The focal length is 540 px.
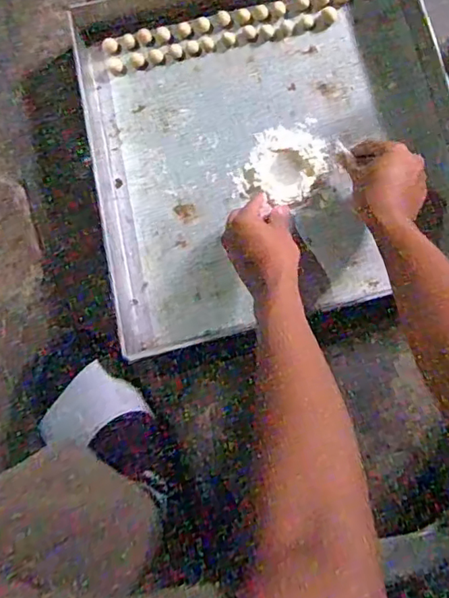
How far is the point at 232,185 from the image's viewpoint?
693 mm

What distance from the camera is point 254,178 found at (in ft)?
2.248

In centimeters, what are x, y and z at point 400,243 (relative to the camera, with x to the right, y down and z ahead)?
(17.3, -5.4, 52.0)

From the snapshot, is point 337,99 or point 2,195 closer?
point 337,99

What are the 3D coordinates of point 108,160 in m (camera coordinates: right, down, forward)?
(-0.151, -0.182, 0.708)

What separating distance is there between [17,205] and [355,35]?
50.5cm

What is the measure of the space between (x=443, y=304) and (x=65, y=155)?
510mm

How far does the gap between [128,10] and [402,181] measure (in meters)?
0.454

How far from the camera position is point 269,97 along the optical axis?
68.9 centimetres

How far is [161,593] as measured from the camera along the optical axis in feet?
1.396

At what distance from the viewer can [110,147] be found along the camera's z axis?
0.708 meters

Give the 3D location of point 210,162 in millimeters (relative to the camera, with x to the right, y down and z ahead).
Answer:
(-19, -180, 701)

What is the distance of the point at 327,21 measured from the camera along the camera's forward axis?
0.663 metres

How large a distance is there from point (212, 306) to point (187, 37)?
14.43 inches

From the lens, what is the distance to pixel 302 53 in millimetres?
679

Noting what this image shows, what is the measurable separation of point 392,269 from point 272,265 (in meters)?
0.126

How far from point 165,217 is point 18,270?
0.200 meters

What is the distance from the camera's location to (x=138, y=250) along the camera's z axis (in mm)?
704

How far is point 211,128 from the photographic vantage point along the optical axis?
27.62 inches
